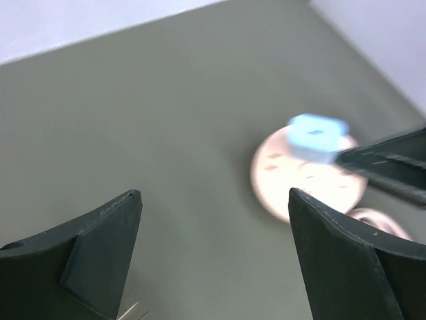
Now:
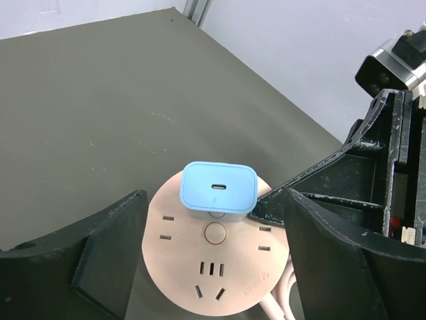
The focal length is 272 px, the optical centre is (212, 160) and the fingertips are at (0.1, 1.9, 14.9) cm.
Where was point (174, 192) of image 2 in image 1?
[282, 137]
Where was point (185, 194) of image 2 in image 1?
[292, 135]
